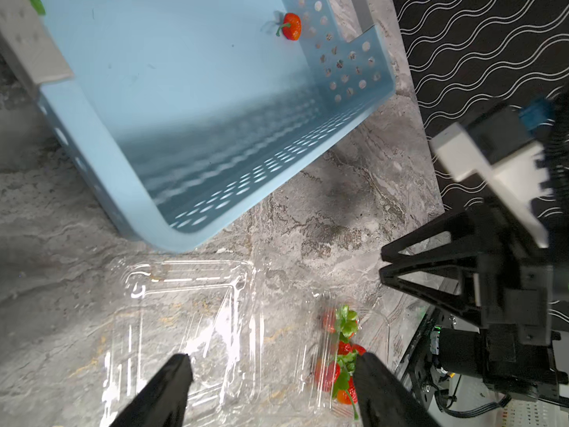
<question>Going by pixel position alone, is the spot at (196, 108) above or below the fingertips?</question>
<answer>above</answer>
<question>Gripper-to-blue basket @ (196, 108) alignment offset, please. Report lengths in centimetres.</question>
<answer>6.2 centimetres left and 7.0 centimetres up</answer>
